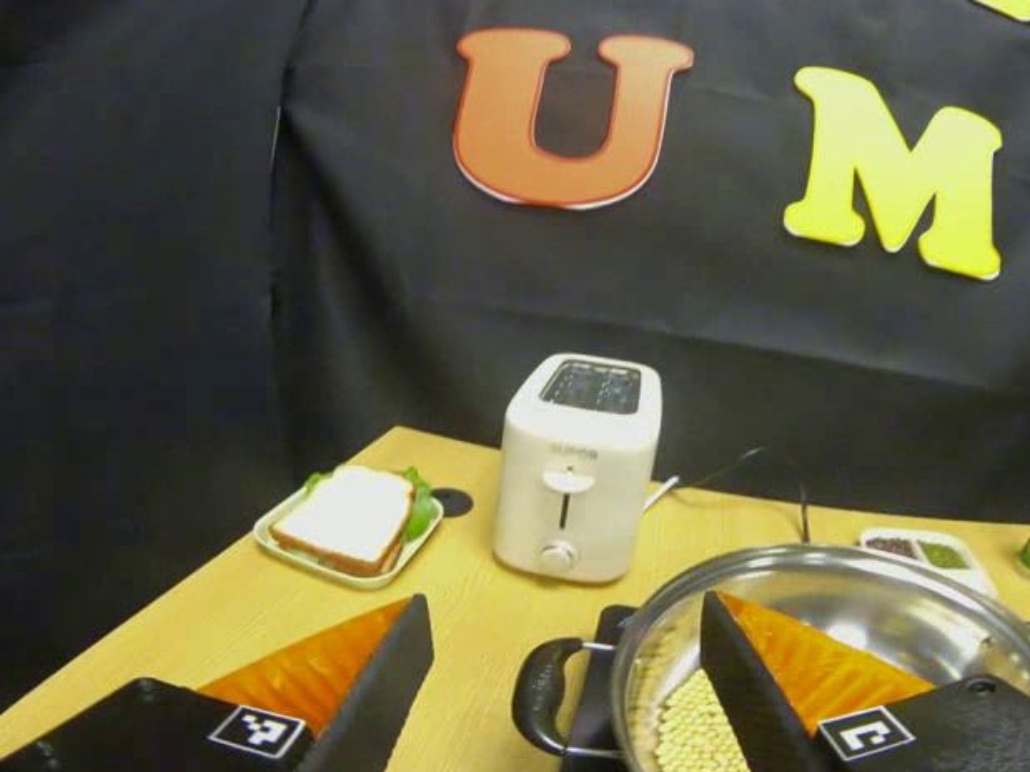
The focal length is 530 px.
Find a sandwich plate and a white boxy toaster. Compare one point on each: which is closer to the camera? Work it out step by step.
Sandwich plate: pixel (293, 558), depth: about 35.8 cm
White boxy toaster: pixel (581, 416), depth: about 40.4 cm
Compare the depths: 35.8 < 40.4
Closer: sandwich plate
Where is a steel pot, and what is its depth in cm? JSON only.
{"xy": [862, 594], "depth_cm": 28.7}
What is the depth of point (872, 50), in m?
0.525
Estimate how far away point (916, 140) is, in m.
0.561
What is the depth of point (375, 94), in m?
0.599
